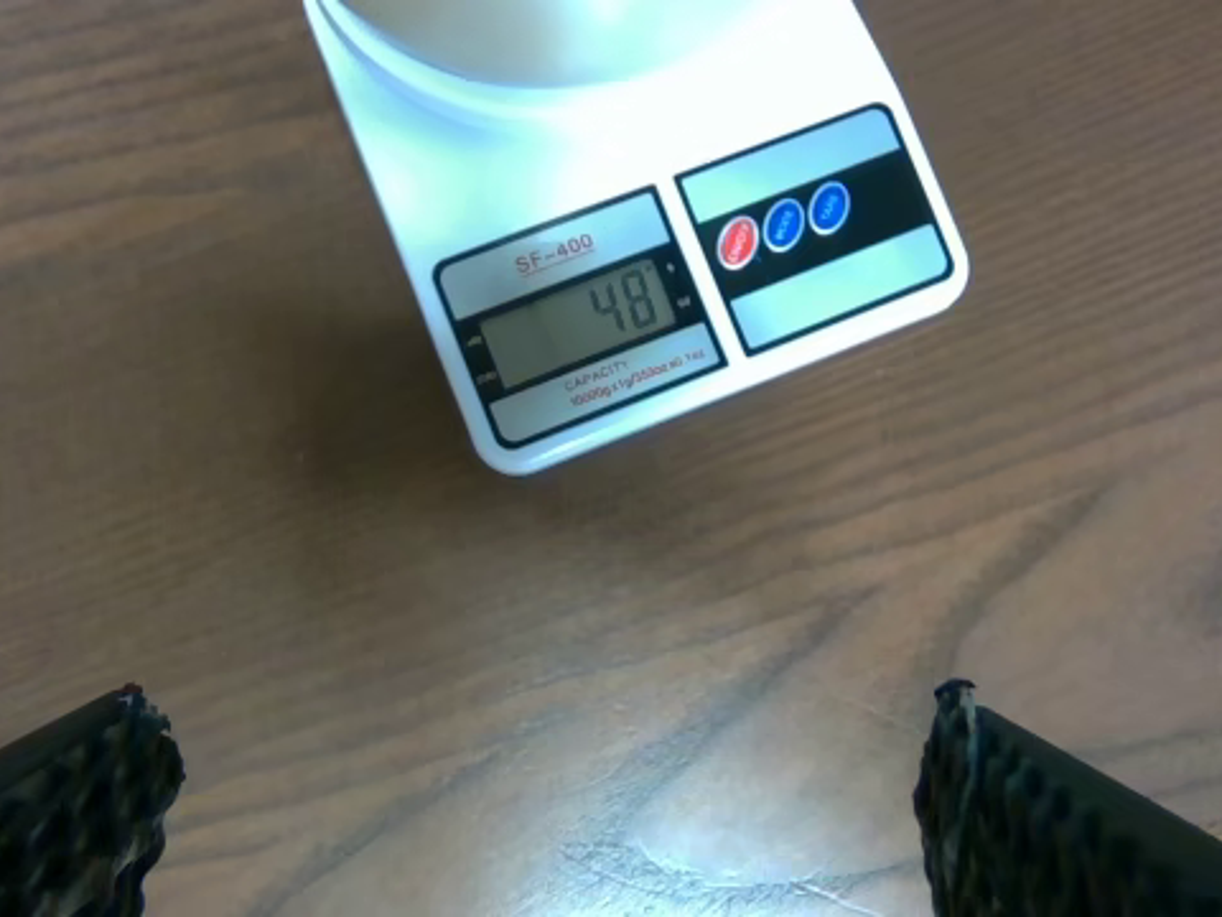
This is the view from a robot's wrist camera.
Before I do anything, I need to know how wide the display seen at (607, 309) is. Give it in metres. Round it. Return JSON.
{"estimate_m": 0.02}
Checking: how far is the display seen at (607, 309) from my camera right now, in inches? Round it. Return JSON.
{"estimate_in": 9}
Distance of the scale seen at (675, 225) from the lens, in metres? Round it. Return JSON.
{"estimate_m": 0.23}
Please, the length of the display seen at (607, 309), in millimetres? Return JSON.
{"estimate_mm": 51}
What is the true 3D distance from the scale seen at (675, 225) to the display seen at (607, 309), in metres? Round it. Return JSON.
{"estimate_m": 0.03}
